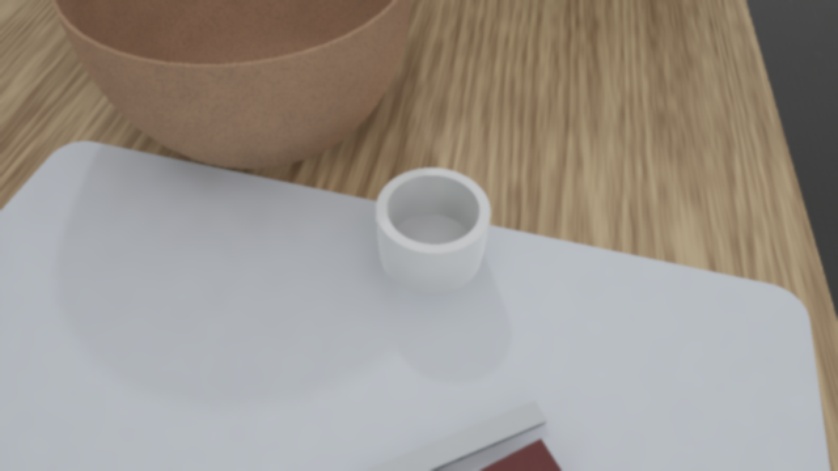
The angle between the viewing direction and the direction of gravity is 40 degrees.
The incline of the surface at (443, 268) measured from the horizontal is 89 degrees.
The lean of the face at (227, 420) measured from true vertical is 90 degrees.
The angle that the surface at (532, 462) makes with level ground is 0 degrees.
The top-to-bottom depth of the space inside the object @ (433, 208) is 28mm.
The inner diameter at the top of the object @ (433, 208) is 44mm.
